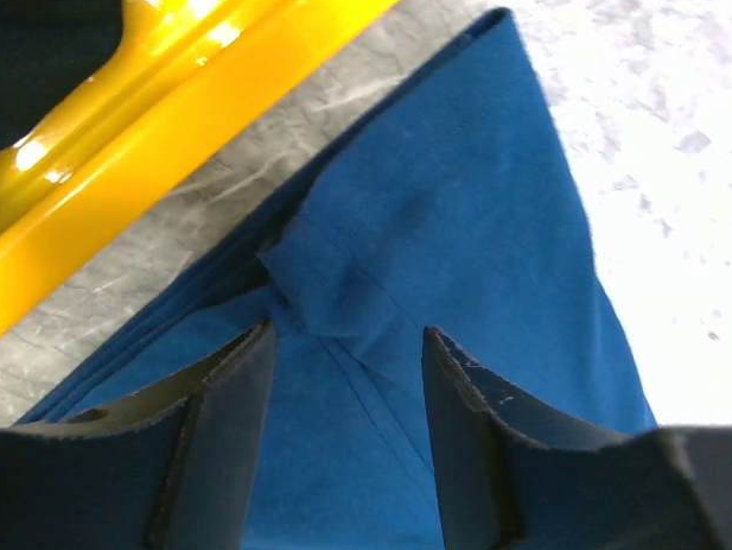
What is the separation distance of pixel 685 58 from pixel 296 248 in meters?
0.180

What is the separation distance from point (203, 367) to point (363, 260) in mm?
75

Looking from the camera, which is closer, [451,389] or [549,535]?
[549,535]

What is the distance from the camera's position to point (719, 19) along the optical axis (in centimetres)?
18.9

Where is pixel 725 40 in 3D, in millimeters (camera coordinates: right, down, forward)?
(152, -99, 196)

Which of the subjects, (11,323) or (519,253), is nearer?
(11,323)

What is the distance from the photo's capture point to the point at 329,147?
149 mm

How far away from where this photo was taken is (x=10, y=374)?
14.4cm

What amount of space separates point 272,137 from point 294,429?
11.3 centimetres

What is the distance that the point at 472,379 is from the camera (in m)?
0.098

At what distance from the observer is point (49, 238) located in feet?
0.247

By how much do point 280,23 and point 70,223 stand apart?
47 millimetres

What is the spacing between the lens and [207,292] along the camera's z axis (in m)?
0.153

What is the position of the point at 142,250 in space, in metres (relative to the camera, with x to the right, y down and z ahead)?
(-0.069, -0.008, 0.143)

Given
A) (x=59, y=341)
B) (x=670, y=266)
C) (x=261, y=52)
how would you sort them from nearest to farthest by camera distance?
(x=261, y=52) < (x=59, y=341) < (x=670, y=266)

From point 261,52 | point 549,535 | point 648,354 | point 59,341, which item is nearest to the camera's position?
point 549,535

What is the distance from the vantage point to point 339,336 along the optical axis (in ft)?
0.559

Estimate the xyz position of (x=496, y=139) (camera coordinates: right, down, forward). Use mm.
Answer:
(47, -49, 169)

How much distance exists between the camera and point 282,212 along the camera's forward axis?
15.0 centimetres

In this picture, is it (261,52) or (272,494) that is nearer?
(261,52)

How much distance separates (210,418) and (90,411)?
0.020 metres

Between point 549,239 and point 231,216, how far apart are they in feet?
0.423

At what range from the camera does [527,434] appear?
0.068 meters
